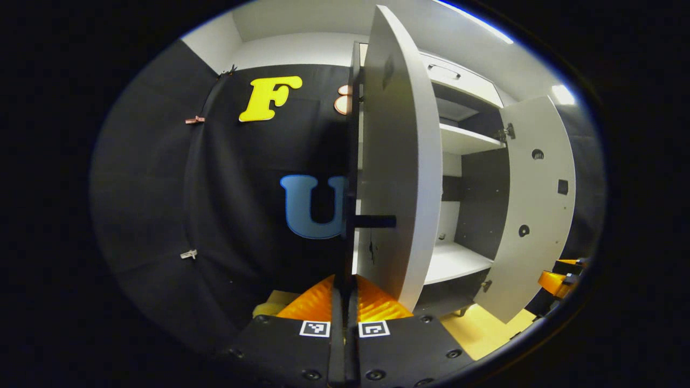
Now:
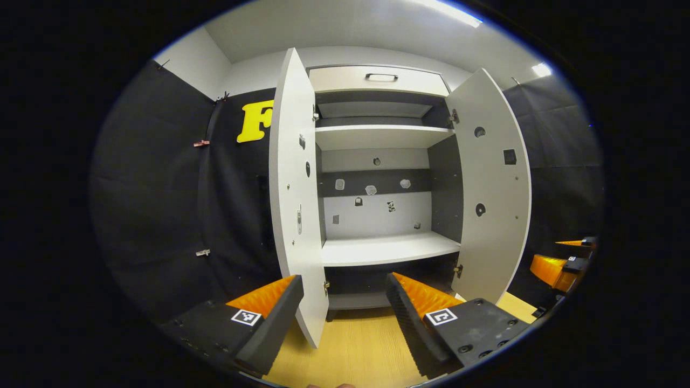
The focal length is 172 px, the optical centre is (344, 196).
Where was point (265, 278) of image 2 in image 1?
[257, 282]
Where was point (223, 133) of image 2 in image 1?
[224, 110]
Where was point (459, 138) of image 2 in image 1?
[511, 154]
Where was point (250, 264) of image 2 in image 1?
[242, 266]
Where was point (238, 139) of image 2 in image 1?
[241, 117]
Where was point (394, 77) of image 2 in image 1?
[457, 75]
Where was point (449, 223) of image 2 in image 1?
[480, 238]
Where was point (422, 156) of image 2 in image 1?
[456, 162]
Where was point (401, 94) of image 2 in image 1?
[461, 94]
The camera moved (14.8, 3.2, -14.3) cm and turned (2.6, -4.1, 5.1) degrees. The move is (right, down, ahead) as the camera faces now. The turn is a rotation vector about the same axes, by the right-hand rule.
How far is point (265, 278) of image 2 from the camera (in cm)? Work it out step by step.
In image 1: (257, 282)
Lens distortion: too large to triangulate
Depth by eye ~ 86.0 cm
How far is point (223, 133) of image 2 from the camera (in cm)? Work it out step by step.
In image 1: (224, 110)
Lens distortion: too large to triangulate
Depth by eye ~ 79.0 cm
